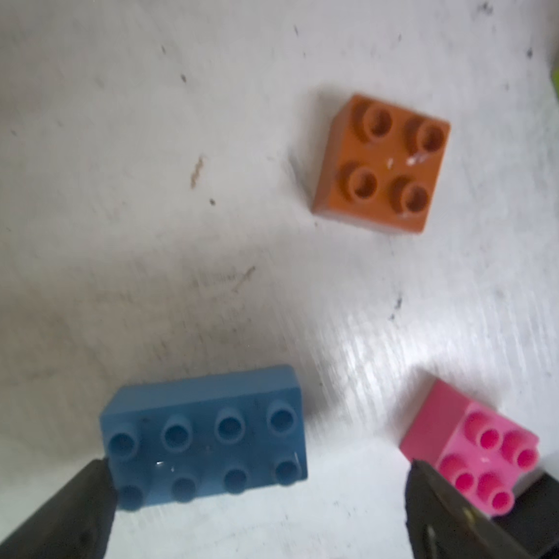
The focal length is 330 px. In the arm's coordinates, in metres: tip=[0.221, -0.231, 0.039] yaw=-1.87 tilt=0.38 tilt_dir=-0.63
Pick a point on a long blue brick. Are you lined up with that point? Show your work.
Long blue brick: pixel (205, 436)
Where the gripper would land: (255, 462)
Gap right in the image: about -0.015 m
Gap up in the image: about 0.009 m
Image right, in the arm's axes = (cos(yaw), sin(yaw)) = (cos(-1.87), sin(-1.87)) = (-0.295, -0.956)
Image up, in the arm's axes = (-sin(yaw), cos(yaw)) = (0.956, -0.295)
Move = gap right * image right + gap up * image up = -0.015 * (-0.295, -0.956) + 0.009 * (0.956, -0.295) = (0.013, 0.012) m
Goal = tip + move = (0.221, -0.231) + (0.013, 0.012) = (0.234, -0.219) m
Distance to move = sqrt(0.013^2 + 0.012^2) = 0.018 m
Lined up (within 0.02 m)? 0.018 < 0.02, so yes
